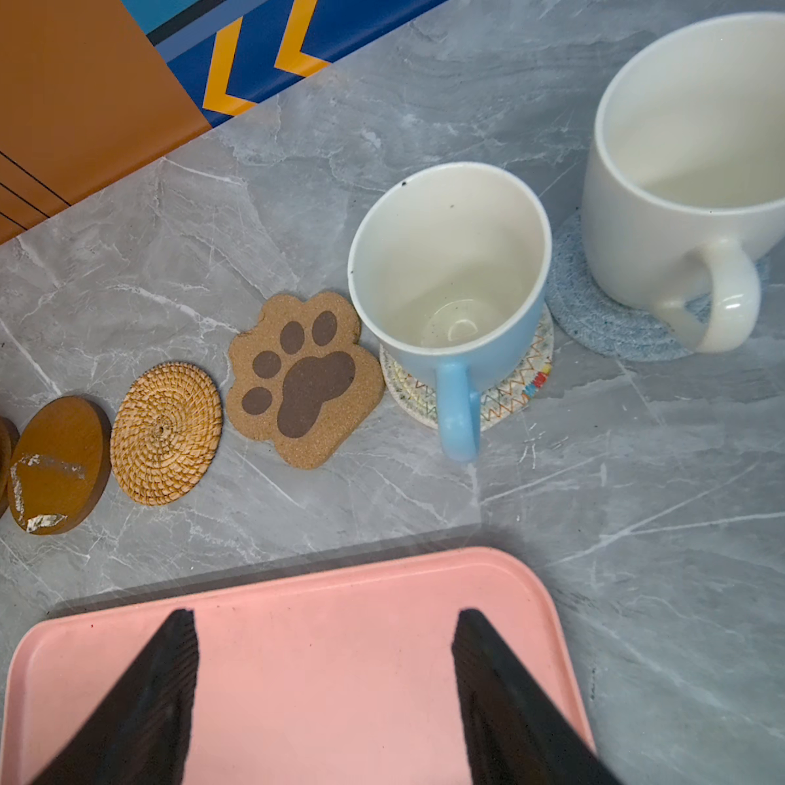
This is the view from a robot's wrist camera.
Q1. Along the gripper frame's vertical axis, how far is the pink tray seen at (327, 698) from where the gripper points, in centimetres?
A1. down by 17.8 cm

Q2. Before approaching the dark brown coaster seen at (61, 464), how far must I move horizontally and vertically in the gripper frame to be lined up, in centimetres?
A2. left by 22.2 cm and down by 13.8 cm

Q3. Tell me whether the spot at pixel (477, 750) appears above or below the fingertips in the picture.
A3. below

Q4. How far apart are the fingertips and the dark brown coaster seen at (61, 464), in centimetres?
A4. 35.5 cm

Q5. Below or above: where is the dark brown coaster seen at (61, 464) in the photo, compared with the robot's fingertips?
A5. above

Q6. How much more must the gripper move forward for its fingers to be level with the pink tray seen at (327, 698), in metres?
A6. 0.087 m

